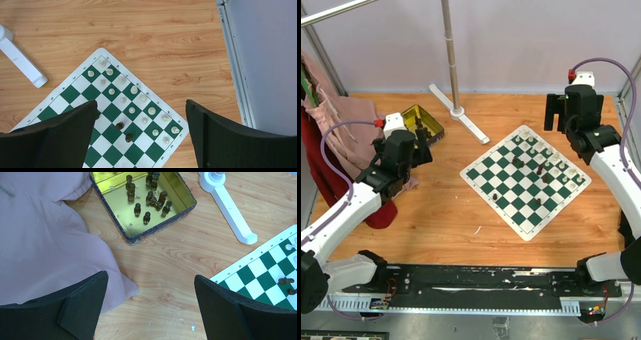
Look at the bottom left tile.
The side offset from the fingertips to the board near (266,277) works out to 27.6 cm to the right.
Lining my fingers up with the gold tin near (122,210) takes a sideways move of 6.9 cm to the left.
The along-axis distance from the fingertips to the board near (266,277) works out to 11.9 cm.
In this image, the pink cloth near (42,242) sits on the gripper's left.
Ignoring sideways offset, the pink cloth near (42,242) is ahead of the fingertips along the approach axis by 6.5 cm.
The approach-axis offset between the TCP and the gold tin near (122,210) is 22.3 cm.
